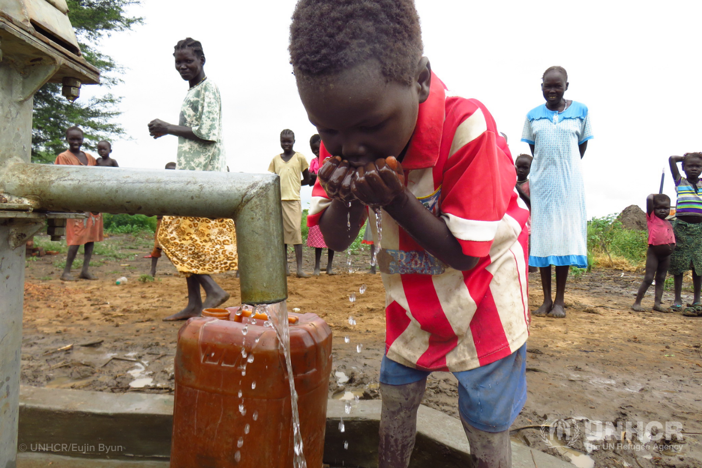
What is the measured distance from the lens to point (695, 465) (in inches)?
68.6

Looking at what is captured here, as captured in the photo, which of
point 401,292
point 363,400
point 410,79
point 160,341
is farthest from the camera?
point 160,341

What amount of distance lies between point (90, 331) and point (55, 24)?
269cm

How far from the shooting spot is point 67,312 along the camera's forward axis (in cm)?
388

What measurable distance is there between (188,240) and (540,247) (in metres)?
3.03

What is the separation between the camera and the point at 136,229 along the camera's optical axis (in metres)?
12.9

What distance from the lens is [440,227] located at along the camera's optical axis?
3.67ft

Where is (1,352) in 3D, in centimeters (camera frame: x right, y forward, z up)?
(-89, 115, -30)

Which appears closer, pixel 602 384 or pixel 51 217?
pixel 51 217

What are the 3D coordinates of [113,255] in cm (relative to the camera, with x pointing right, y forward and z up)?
(-420, 802, -38)

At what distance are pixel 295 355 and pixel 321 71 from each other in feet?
2.98

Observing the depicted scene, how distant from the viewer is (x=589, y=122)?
13.4 ft

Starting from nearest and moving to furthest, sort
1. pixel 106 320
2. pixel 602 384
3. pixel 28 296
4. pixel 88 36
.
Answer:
pixel 602 384, pixel 106 320, pixel 28 296, pixel 88 36

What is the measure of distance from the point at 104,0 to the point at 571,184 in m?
18.0

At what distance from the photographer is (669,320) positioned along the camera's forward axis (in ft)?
14.3

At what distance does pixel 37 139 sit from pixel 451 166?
16481 millimetres

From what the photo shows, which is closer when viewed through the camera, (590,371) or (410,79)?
(410,79)

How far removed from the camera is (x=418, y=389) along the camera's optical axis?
57.4 inches

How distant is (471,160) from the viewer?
114 centimetres

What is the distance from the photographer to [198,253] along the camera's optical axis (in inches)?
129

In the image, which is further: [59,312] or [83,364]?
[59,312]

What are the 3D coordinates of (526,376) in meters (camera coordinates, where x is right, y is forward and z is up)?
(0.99, 2.56, -0.80)

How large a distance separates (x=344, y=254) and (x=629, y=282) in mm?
4826
